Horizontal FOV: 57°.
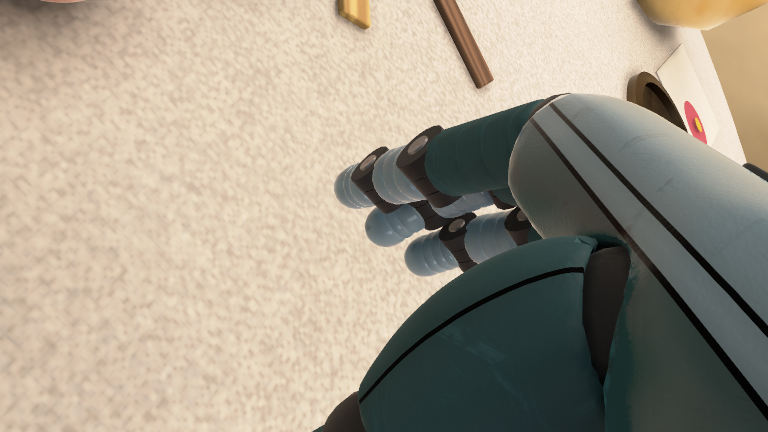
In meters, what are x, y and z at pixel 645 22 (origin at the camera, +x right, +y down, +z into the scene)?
(0.395, -0.292, 1.061)

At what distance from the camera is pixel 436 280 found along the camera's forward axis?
0.464 meters

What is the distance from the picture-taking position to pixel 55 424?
0.260 meters

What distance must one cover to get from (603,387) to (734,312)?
0.017 metres

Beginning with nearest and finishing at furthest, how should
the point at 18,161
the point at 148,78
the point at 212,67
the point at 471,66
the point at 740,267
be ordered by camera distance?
the point at 740,267
the point at 18,161
the point at 148,78
the point at 212,67
the point at 471,66

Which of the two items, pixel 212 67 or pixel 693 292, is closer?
pixel 693 292

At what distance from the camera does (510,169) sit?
11.1 centimetres

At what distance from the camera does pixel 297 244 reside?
380 millimetres

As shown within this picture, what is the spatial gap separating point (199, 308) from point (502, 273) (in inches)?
10.21

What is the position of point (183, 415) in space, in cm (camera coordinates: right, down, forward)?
(-8.5, 8.5, 29.9)

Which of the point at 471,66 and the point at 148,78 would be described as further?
the point at 471,66

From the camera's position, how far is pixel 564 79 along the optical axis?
0.744 m

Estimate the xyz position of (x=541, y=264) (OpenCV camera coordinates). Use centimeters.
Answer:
(1.8, 0.6, 8.2)

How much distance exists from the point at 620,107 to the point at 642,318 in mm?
47

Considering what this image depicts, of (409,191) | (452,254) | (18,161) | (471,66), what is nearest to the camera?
(409,191)

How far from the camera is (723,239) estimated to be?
0.231 ft

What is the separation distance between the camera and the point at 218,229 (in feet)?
1.125

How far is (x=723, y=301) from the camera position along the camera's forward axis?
6.6 cm

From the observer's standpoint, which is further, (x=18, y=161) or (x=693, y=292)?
(x=18, y=161)

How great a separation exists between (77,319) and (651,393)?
0.258 meters

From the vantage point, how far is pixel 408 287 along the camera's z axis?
440 mm

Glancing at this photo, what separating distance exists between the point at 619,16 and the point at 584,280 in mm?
978

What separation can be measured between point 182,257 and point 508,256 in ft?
0.853
